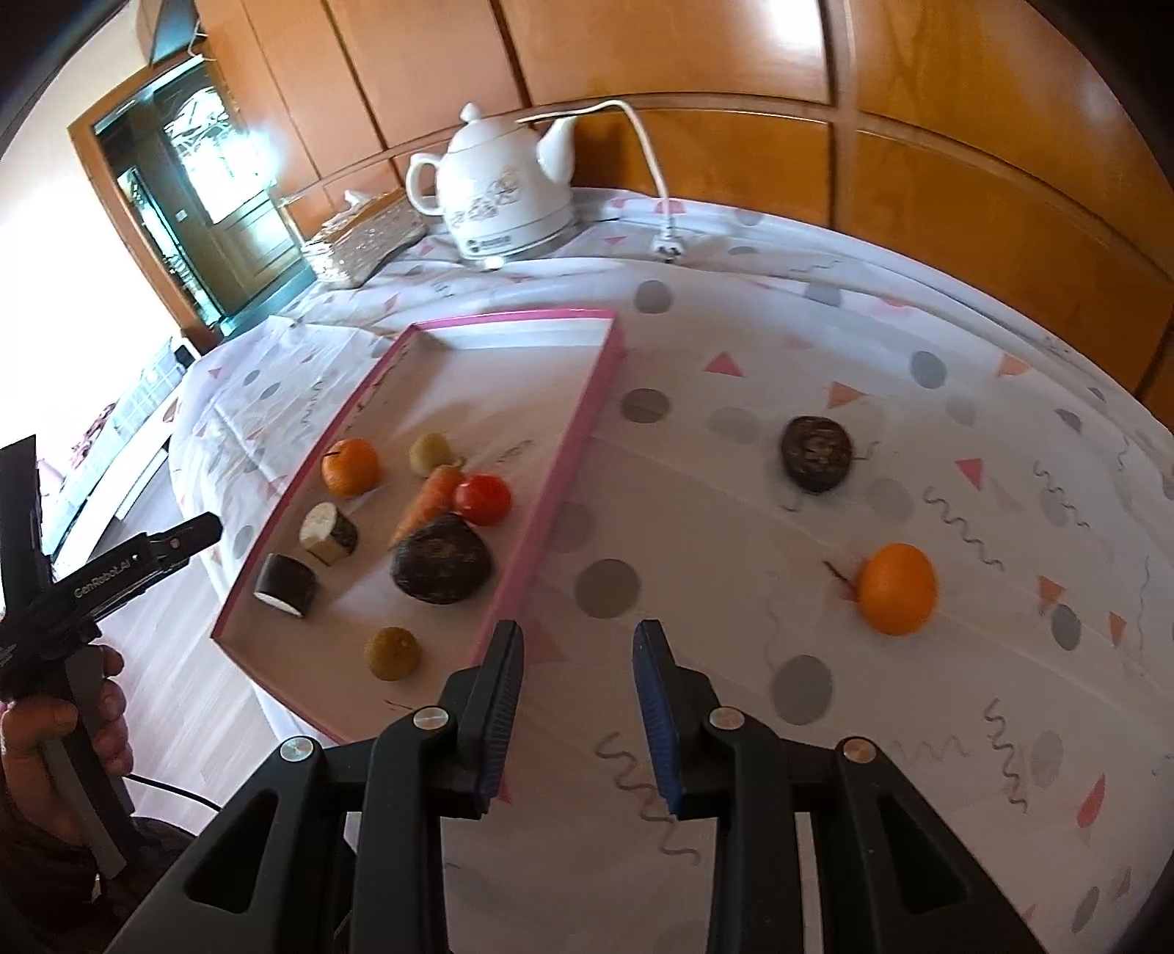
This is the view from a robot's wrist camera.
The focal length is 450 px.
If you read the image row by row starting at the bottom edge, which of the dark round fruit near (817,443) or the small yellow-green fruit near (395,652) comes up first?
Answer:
The small yellow-green fruit
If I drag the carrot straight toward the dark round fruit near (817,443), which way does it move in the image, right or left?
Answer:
Right
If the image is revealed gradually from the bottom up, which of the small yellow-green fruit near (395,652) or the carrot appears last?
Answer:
The carrot
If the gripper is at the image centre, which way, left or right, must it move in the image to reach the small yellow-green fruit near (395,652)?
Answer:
Left
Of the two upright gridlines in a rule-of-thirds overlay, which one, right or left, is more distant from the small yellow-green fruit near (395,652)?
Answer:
Right
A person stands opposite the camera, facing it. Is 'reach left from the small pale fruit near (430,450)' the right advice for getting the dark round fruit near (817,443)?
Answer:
Yes
